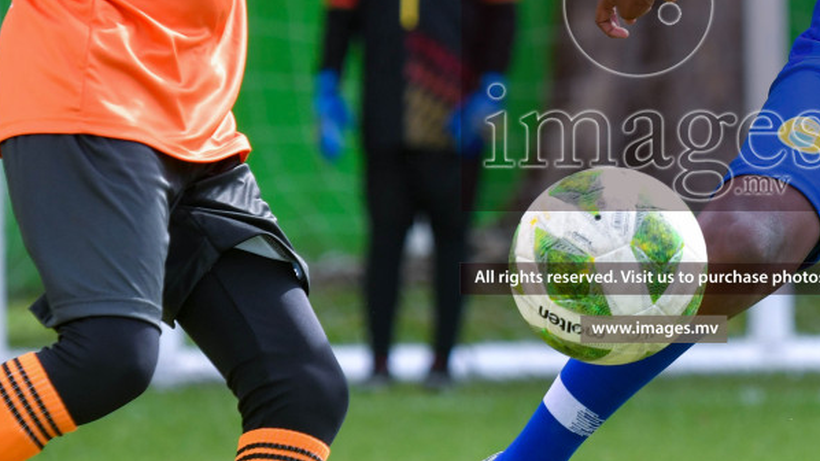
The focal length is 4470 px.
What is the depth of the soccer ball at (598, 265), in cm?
647.3
